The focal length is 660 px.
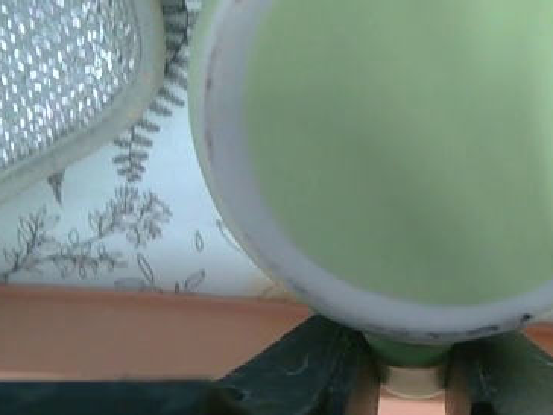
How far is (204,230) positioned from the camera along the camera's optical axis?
7.87 inches

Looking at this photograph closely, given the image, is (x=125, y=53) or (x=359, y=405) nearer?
(x=359, y=405)

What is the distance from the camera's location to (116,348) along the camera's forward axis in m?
0.191

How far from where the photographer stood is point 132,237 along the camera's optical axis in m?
0.205

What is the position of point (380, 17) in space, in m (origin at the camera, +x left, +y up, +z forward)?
(-0.012, 0.021, 0.072)

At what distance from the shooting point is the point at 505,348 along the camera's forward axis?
0.285 ft

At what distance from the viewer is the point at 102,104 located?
0.572 ft

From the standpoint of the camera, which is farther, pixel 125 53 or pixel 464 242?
pixel 125 53

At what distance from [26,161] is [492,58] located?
14.2cm

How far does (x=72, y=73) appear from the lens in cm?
17.1

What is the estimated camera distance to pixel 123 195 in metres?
0.200

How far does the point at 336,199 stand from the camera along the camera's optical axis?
7.9 centimetres

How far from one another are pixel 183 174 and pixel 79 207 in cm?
3.3

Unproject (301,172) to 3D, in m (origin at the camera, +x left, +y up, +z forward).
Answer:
(-0.003, 0.004, 0.079)

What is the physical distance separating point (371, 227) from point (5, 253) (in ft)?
0.532

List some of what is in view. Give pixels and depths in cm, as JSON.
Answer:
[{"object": "light green mug", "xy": [444, 91], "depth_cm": 7.3}]

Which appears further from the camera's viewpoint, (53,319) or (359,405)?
(53,319)

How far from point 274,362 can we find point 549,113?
0.047 meters
